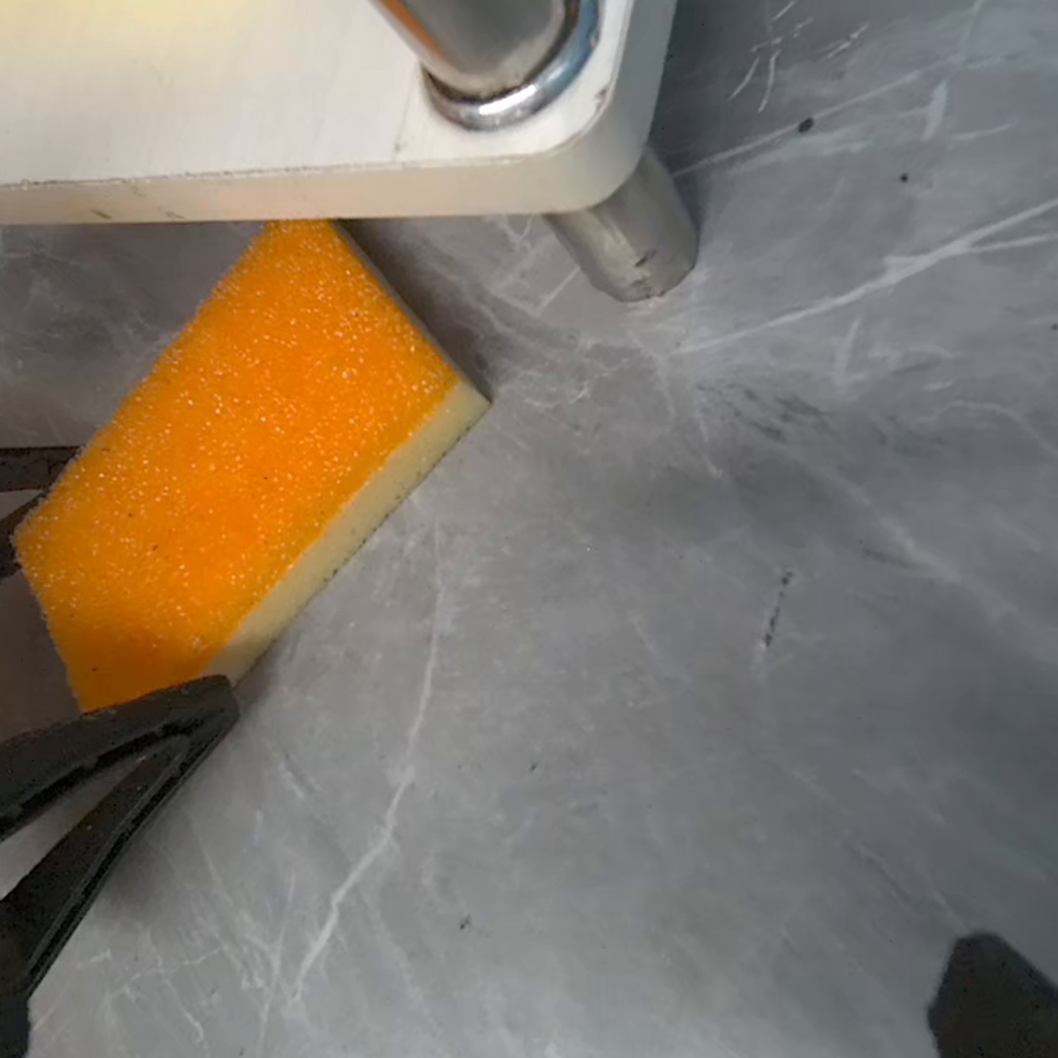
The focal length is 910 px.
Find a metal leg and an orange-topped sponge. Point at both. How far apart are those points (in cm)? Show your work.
Metal leg: pixel (634, 240), depth ≈ 17.3 cm
Orange-topped sponge: pixel (301, 403), depth ≈ 20.4 cm
Difference across the image ≈ 7.5 cm
Depth difference = 20.4 - 17.3 = 3.1 cm
Total distance = √(difference across the image² + depth difference²) = √(7.5² + 3.1²) = 8.1 cm
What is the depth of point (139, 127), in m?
0.181
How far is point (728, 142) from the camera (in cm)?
19.3
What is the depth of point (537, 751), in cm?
18.0
